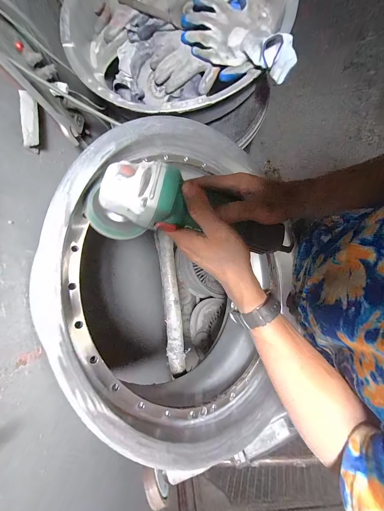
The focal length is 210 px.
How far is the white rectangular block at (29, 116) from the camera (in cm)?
43.5
